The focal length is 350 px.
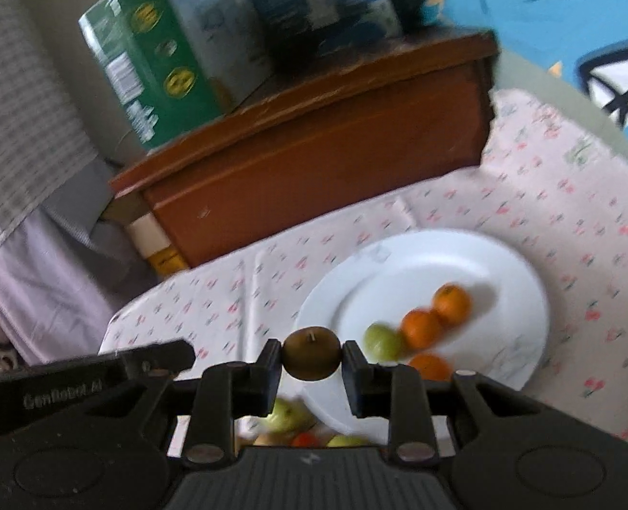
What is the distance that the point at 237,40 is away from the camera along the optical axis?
43.6cm

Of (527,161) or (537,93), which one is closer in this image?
(537,93)

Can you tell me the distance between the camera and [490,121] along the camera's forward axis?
381 mm

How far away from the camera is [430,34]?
0.37m

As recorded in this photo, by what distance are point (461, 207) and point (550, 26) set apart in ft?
0.71

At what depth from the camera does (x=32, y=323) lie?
53.0 centimetres

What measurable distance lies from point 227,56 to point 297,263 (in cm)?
27.4

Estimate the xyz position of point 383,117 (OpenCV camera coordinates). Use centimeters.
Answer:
(7.8, -15.4, 37.6)

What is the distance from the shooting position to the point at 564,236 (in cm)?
27.3

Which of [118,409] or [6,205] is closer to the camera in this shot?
[118,409]

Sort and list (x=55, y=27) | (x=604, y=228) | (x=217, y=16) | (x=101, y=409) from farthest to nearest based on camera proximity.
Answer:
(x=55, y=27) → (x=217, y=16) → (x=604, y=228) → (x=101, y=409)

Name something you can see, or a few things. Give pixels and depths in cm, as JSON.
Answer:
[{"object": "green fruit", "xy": [381, 342], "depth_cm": 24.3}, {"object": "stemmed brown fruit", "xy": [311, 353], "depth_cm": 13.4}]

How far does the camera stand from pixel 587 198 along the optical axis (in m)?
0.24

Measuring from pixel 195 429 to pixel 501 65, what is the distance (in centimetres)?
43.2

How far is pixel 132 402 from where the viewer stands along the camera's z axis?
0.249 feet

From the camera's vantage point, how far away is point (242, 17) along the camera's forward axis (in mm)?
478

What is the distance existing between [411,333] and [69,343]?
65.2 cm

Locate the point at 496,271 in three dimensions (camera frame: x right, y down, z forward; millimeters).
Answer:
(152, 13, 271)
